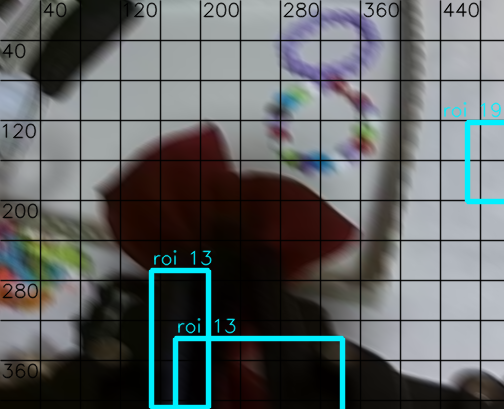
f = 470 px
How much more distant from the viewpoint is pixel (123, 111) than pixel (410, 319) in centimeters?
10 centimeters
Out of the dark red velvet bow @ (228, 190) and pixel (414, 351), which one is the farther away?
pixel (414, 351)
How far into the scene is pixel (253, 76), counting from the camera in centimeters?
31 centimeters
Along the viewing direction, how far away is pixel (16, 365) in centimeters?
25 centimeters
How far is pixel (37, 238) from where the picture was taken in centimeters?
27 centimeters
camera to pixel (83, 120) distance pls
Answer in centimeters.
33 centimeters
